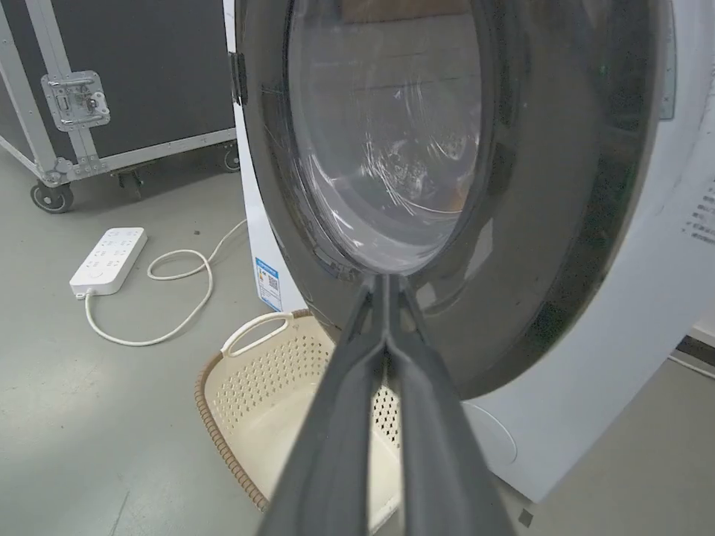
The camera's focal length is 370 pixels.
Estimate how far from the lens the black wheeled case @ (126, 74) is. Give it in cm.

~95.1 centimetres

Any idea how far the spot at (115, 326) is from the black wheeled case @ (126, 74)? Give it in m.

~0.659 metres

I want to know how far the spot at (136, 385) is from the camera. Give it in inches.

~25.3 inches

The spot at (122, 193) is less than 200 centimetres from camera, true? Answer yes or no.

yes

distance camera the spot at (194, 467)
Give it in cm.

~53.7 centimetres

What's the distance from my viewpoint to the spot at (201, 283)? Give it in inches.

~34.2 inches

